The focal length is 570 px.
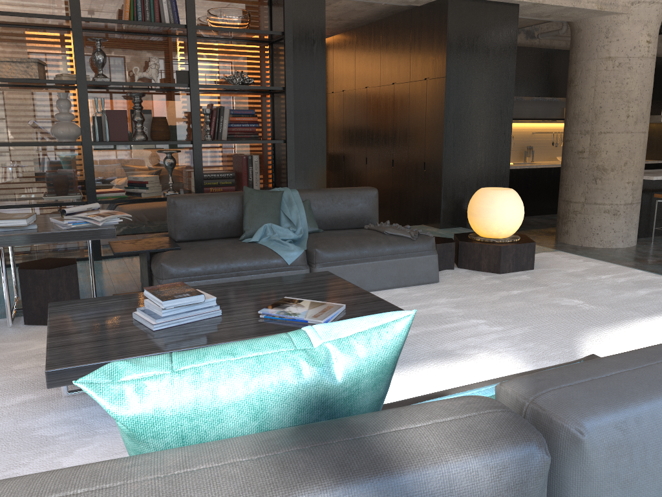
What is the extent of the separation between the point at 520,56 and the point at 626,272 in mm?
6527

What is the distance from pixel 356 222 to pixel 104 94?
2841mm

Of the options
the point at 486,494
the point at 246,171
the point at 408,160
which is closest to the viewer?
the point at 486,494

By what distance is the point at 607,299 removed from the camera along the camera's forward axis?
3869 millimetres

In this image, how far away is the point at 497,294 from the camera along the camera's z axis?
4.00m

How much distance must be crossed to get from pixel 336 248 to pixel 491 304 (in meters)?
1.10

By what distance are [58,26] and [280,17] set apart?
6.77 feet

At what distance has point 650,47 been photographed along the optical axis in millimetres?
7426

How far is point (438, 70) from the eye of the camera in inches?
256

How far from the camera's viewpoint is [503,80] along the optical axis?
6.74m

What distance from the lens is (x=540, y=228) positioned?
9503 mm

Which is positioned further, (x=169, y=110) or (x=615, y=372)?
(x=169, y=110)

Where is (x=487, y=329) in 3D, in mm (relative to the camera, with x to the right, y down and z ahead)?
(906, 469, 3312)

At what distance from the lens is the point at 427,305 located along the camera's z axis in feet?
12.4

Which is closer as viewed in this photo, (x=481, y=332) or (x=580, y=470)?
(x=580, y=470)

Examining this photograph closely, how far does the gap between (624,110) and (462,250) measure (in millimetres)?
4318

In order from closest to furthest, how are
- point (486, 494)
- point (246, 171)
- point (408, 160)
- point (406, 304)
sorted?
point (486, 494)
point (406, 304)
point (246, 171)
point (408, 160)

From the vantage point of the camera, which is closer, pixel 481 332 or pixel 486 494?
pixel 486 494

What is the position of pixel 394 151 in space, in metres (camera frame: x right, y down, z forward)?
(0.83, -1.28, 7.52)

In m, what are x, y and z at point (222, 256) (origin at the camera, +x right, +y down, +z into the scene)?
(-0.69, 0.05, 3.65)

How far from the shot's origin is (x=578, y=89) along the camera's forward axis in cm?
778

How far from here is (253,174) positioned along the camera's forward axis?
5.88 m

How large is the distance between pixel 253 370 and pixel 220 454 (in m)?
0.14
